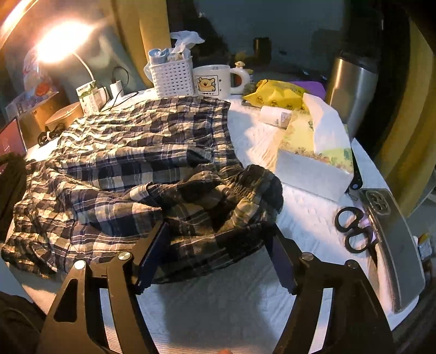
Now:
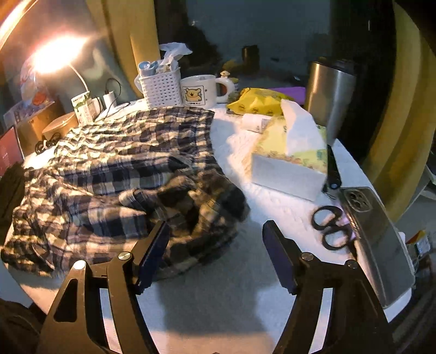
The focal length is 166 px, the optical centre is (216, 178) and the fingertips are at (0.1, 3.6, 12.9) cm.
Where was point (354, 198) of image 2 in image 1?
[375, 200]
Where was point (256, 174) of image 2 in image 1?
[280, 170]
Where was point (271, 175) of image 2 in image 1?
[295, 173]
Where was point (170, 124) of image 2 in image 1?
[183, 114]
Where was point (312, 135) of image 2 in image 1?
[338, 132]
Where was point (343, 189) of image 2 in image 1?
[364, 190]
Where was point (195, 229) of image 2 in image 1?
[224, 226]
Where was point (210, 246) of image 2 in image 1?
[241, 242]
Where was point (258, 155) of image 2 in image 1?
[285, 151]
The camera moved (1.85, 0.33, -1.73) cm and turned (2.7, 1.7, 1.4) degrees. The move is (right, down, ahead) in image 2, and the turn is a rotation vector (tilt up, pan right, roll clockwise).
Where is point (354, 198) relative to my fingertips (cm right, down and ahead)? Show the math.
Match in image 1: (375, 200)
Lens distortion: too large to triangulate
Depth ≈ 15.2 cm
Right of the camera ≈ 17.2 cm
Down from the camera ≈ 2.6 cm
From the fingertips = (right, down, depth) - fingertips = (17.2, 2.6, 15.2) - (0.1, 3.6, 12.9) = (17.1, -1.0, 2.3) cm
Would closing now pinch that exact spot? no
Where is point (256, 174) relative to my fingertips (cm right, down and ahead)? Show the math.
Match in image 1: (280, 170)
Lens distortion: too large to triangulate
Depth ≈ 19.6 cm
Right of the camera ≈ 4.9 cm
Down from the camera ≈ -0.5 cm
From the fingertips = (right, down, depth) - fingertips = (4.9, -0.5, 19.6) - (0.1, 3.6, 12.9) = (4.8, -4.1, 6.7) cm
Would closing now pinch that exact spot? no
